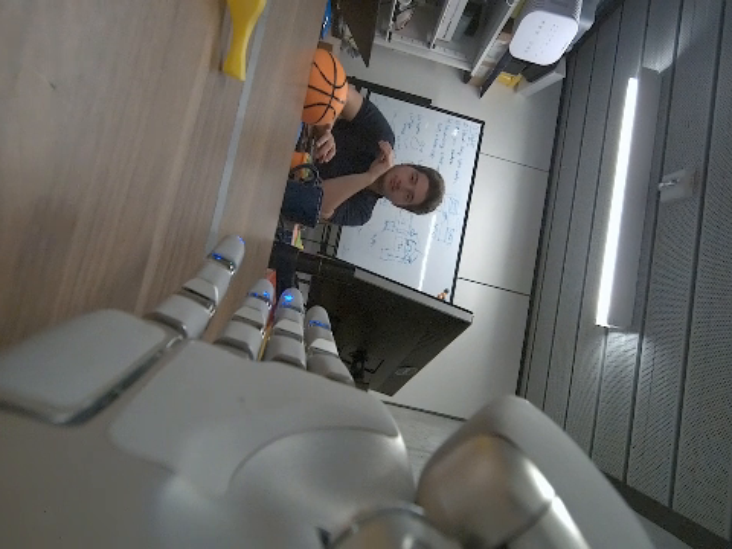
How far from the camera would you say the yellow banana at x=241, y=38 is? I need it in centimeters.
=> The depth is 23.5 cm.
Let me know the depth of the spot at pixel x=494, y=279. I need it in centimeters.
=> Maybe 238.3 cm.
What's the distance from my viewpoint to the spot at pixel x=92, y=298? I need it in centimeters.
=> Roughly 15.9 cm.
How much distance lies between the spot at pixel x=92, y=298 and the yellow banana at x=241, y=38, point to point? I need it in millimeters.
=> Close to 184 mm.
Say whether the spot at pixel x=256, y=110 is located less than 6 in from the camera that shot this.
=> Nope
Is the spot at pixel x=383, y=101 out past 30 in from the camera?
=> Yep
